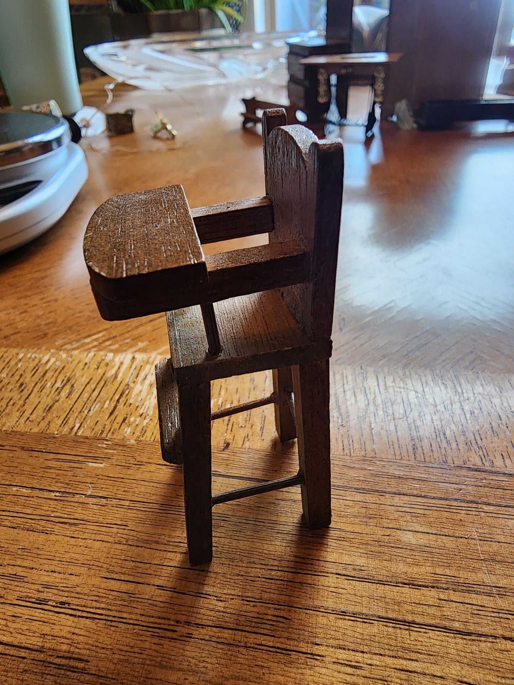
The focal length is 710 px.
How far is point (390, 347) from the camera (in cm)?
22.0
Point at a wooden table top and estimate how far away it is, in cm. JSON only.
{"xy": [352, 59], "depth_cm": 46.2}
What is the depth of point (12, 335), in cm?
23.5
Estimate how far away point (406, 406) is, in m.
0.193
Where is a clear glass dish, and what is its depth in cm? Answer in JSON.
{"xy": [195, 60], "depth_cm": 53.2}
